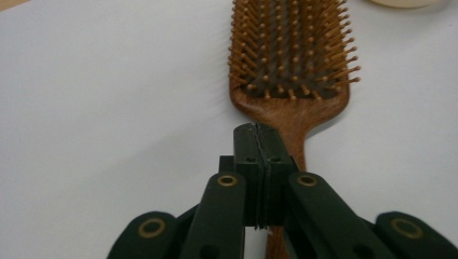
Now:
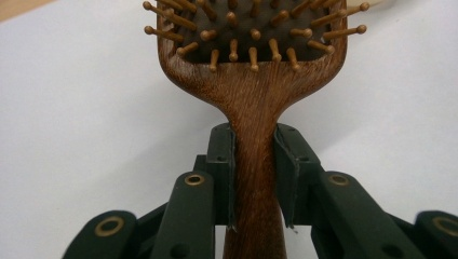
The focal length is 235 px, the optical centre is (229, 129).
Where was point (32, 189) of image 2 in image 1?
[54, 188]
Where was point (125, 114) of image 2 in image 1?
[151, 112]
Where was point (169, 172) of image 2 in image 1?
[199, 179]
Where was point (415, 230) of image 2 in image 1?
on the gripper
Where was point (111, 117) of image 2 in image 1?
[136, 113]
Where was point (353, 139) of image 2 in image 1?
[402, 156]
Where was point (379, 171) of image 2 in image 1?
[432, 193]
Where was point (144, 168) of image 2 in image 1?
[172, 173]
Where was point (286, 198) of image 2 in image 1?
on the gripper
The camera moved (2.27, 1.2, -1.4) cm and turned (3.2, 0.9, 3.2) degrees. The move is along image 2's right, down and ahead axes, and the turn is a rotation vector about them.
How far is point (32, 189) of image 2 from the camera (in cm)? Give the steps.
Same point in image 1: (54, 188)
Lens distortion: small
Corrected for the turn = (54, 188) rotated by (-3.2, -0.9, -3.2) degrees = (49, 213)
Parallax in y = 213 - 189 = 24 px
Pixels from centre = 213 - 129 = 84 px
Depth = (focal length * move down - pixels from centre * move ahead) / parallax = (235 * 1.2 - 84 * (-1.4)) / 24 = (282 - (-117.6)) / 24 = 399.6 / 24 = 16.7 cm
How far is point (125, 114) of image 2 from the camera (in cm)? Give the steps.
Same point in image 1: (151, 112)
Lens distortion: small
Corrected for the turn = (151, 112) rotated by (-3.2, -0.9, -3.2) degrees = (147, 130)
Parallax in x = 147 - 125 = 22 px
Pixels from centre = 147 - 229 = -82 px
Depth = (focal length * move right - pixels from centre * move ahead) / parallax = (235 * 2.27 - (-82) * (-1.4)) / 22 = (533.45 - 114.8) / 22 = 418.65 / 22 = 19.0 cm
